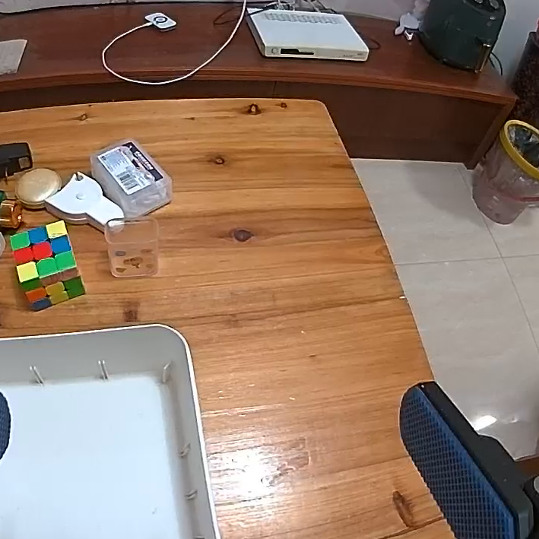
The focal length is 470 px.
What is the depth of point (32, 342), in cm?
32.2
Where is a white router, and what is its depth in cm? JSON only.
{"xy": [281, 33], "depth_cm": 118.5}
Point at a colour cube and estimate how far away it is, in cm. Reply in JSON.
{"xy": [45, 262], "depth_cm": 39.0}
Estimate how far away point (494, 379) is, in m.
1.085
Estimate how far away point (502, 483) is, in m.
0.066
